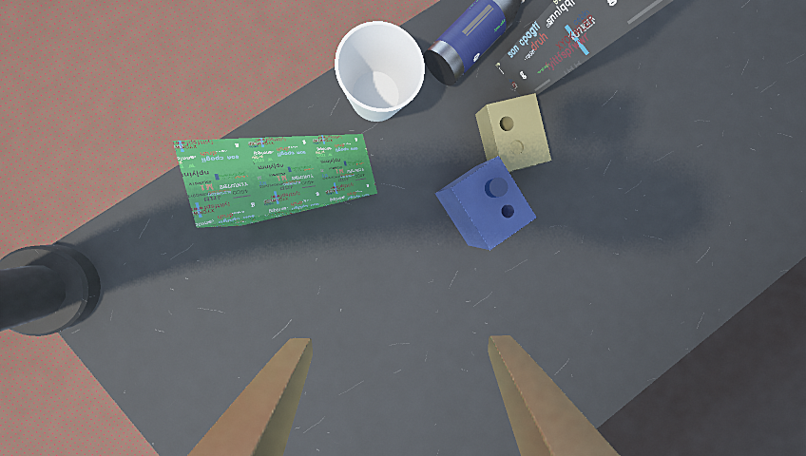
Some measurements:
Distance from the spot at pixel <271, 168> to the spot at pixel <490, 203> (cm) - 21.4 centimetres
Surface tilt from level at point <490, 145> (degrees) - 90 degrees
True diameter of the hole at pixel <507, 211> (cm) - 1.4 centimetres
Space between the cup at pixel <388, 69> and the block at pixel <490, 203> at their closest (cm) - 9.0 centimetres
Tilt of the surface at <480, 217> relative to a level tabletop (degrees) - 0 degrees
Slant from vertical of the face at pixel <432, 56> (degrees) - 1 degree
